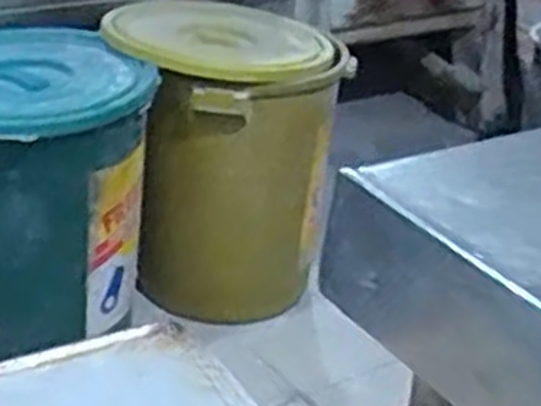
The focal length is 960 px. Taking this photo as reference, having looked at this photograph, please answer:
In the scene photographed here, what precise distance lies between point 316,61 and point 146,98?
328 millimetres

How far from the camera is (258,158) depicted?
1670 millimetres

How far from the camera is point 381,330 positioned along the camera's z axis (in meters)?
0.671

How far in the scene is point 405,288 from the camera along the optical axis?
656 mm

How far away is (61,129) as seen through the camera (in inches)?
58.77

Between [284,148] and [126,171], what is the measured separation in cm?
30.8

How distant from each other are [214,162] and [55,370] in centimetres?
84.5

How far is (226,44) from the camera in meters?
1.754

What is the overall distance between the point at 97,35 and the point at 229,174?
34.2 cm

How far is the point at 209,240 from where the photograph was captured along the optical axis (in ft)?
5.983

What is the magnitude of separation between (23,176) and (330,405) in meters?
0.655

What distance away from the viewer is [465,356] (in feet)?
2.012

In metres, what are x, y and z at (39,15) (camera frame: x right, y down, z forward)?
(-0.435, -0.354, 1.771)

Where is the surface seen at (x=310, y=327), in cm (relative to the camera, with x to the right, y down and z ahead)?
(7.3, 23.1, 181.0)

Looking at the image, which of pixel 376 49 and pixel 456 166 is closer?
pixel 456 166

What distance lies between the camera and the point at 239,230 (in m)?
1.742

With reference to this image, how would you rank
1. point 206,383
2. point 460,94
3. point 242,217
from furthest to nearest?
point 460,94 → point 242,217 → point 206,383

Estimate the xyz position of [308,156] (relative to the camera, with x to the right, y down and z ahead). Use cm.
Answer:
(6.9, -8.4, 173.4)

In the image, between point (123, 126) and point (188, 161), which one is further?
point (188, 161)

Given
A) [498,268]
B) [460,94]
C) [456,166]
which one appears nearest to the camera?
[498,268]

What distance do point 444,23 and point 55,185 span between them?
4.478 feet

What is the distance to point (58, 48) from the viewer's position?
165.5 centimetres
